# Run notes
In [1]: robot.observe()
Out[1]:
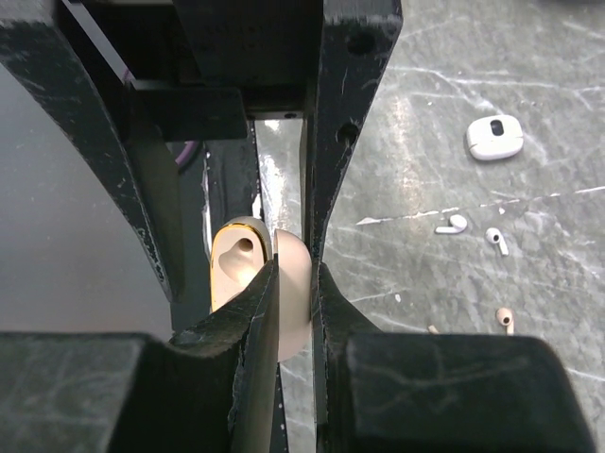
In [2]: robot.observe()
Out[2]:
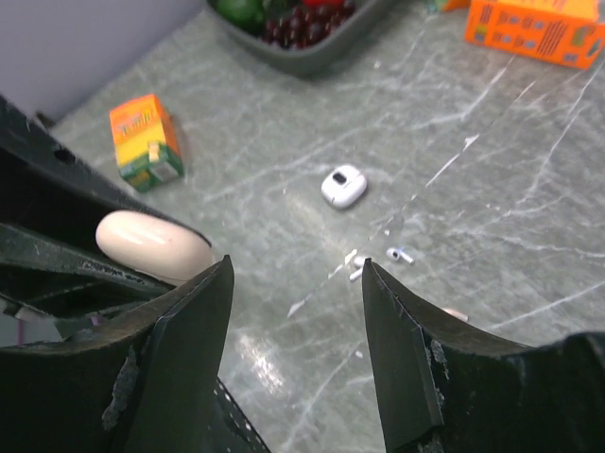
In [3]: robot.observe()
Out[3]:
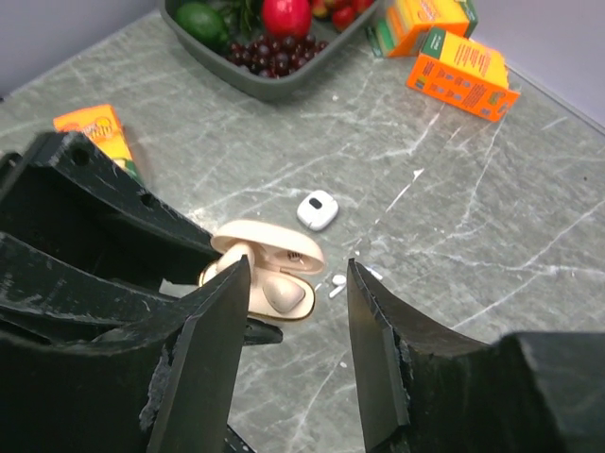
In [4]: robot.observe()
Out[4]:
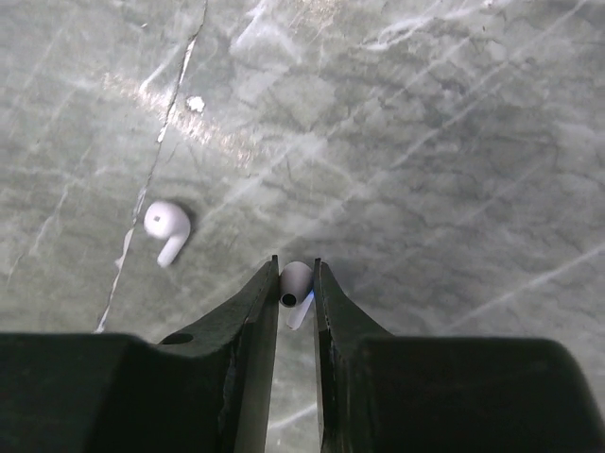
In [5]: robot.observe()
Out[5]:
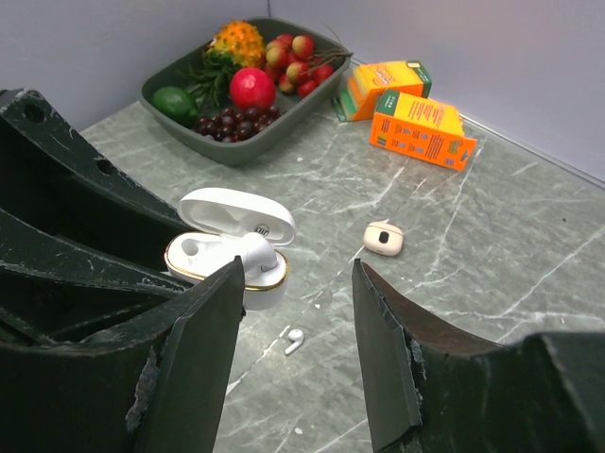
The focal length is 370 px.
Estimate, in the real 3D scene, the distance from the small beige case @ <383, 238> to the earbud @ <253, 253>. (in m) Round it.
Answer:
0.37 meters
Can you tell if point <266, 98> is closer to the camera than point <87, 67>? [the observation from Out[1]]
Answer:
No.
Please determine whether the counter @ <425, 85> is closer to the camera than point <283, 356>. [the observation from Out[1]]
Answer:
No.
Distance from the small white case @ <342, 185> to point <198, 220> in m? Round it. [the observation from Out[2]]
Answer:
Around 0.20 meters.
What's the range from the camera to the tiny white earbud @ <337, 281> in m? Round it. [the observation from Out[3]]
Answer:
Around 0.47 meters.
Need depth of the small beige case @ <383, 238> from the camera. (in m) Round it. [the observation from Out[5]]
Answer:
Its depth is about 0.51 meters.
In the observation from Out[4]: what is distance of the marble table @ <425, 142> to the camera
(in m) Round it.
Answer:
Estimated at 0.13 meters.
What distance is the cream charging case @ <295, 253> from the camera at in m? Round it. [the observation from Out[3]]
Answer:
It's 0.17 meters away.
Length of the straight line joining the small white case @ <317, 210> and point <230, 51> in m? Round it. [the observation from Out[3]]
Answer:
That's roughly 0.29 meters.
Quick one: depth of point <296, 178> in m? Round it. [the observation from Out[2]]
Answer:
I'd say 0.49 meters.
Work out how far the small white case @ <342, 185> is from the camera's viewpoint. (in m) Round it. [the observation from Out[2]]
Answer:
The camera is 0.45 meters from the small white case @ <342, 185>.
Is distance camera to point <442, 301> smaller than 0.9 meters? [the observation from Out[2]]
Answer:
Yes.
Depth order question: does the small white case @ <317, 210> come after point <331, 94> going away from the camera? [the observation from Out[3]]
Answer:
No.
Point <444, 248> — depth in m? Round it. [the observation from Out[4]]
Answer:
0.15 meters, roughly.
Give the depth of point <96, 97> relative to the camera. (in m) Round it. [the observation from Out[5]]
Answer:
Approximately 0.66 meters.
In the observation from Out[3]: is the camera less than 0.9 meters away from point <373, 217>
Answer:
Yes.
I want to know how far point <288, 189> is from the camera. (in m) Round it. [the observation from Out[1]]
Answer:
Somewhere near 0.43 meters.
